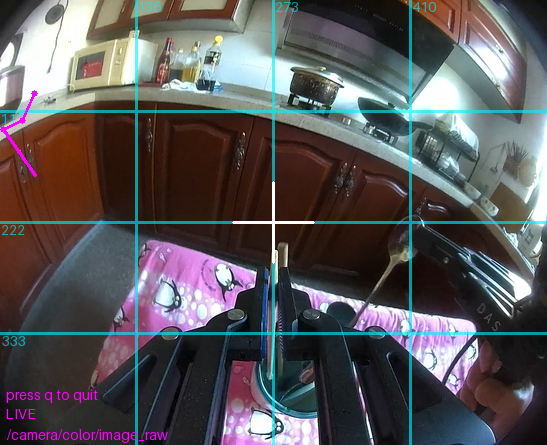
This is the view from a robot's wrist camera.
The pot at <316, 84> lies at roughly 71.7 cm from the camera.
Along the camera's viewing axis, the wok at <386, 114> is 75.2 cm out.
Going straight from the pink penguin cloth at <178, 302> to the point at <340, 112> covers 125.8 cm.
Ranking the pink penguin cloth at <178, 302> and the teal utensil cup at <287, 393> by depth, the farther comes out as the pink penguin cloth.
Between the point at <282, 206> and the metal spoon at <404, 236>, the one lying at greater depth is the point at <282, 206>.
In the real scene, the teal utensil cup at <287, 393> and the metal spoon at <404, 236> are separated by 22.2 cm, point to point.
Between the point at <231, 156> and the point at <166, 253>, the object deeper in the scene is the point at <231, 156>.
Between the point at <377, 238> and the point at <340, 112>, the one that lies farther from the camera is the point at <340, 112>.
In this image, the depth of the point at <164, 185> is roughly 84.8 cm.
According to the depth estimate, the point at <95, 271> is 76.3 cm from the camera.
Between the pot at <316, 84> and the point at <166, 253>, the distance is 82.1 cm.
